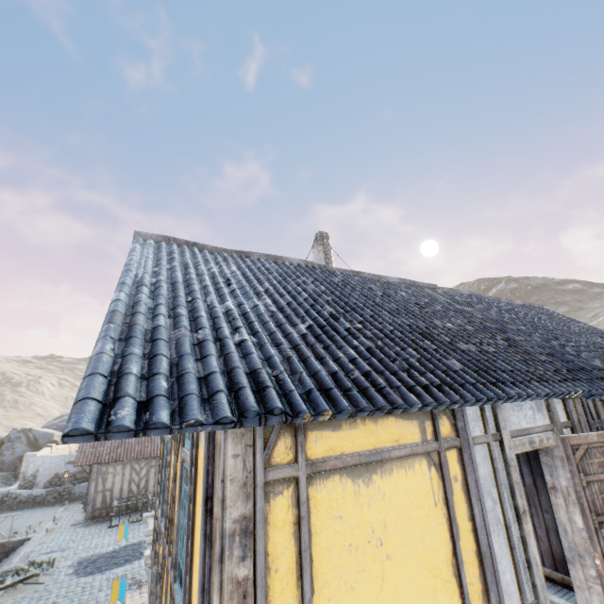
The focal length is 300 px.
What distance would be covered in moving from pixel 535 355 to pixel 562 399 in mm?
825

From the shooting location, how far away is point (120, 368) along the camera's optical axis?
2.11 m

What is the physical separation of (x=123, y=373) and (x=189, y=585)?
7.24 ft

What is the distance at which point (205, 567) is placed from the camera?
7.67 ft

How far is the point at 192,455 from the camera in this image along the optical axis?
128 inches

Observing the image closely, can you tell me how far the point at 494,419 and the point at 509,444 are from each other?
13.2 inches

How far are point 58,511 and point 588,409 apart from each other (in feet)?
87.3

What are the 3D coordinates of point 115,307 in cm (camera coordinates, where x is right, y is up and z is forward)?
(-172, -5, 279)

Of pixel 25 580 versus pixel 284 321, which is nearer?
pixel 284 321

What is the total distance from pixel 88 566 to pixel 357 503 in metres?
15.6

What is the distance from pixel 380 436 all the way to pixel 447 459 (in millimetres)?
1000

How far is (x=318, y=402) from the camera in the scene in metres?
2.28

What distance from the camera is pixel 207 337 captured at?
270 centimetres

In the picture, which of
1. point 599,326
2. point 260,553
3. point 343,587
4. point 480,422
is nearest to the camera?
point 260,553

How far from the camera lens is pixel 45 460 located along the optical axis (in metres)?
21.7

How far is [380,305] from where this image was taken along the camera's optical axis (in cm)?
534

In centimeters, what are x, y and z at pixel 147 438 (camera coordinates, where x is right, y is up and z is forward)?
(-1021, -902, 1998)

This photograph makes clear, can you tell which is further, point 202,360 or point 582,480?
point 582,480

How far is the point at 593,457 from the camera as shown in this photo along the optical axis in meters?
4.45

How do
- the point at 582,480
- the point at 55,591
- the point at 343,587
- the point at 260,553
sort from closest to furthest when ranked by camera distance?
the point at 260,553 < the point at 343,587 < the point at 582,480 < the point at 55,591

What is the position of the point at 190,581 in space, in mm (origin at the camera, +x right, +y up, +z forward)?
(-1015, -2539, 2740)

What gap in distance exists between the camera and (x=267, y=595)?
228 centimetres

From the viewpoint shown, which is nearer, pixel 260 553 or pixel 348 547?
pixel 260 553
